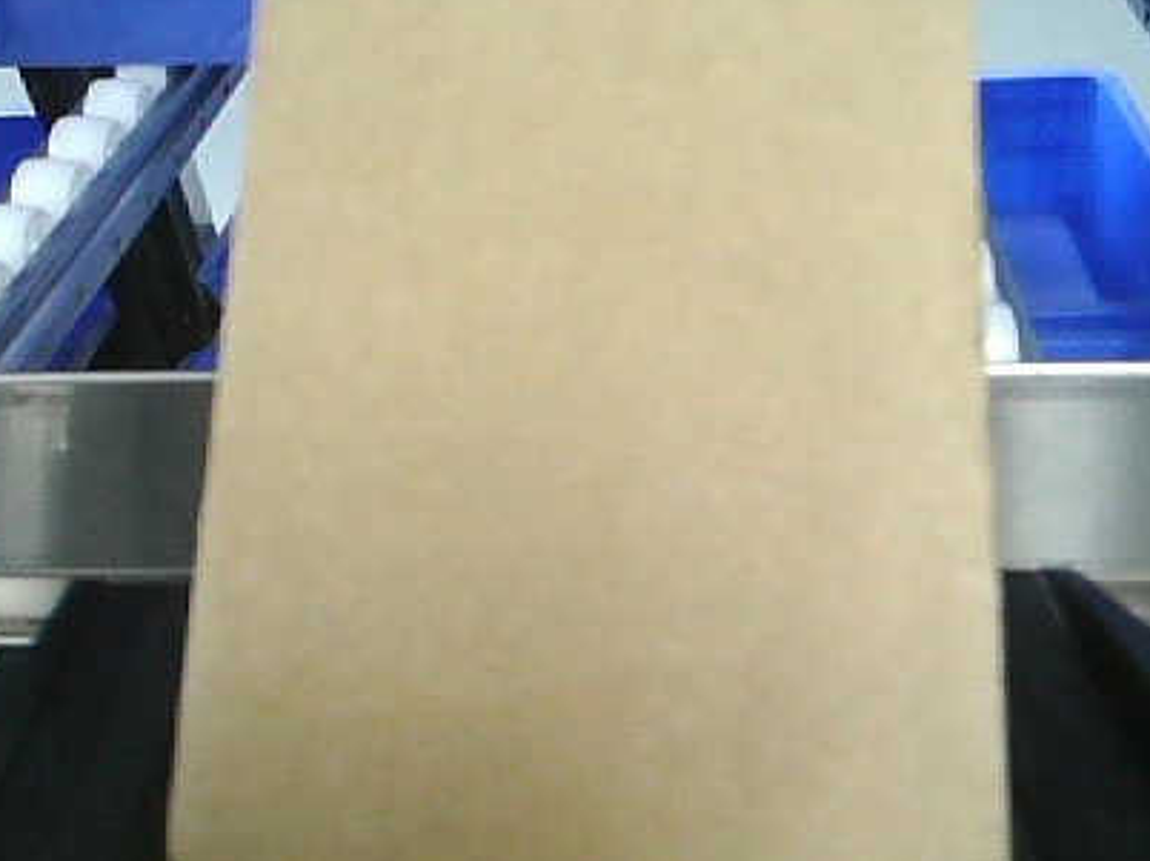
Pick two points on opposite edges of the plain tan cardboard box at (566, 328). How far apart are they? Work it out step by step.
Physical size ≈ 4.6 cm
Endpoints: (227, 328), (979, 328)
Apparent size = 979 − 227 = 752 px
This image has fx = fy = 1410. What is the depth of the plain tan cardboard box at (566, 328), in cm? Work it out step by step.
Distance from the camera = focal length × physical size ÷ apparent size = 1410 × 4.6 ÷ 752 = 8.6 cm
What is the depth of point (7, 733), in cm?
8.8
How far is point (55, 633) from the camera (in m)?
0.098
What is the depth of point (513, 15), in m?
0.093
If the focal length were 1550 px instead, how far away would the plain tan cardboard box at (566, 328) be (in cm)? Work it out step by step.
Distance from the camera = focal length × physical size ÷ apparent size = 1550 × 4.6 ÷ 752 = 9.5 cm
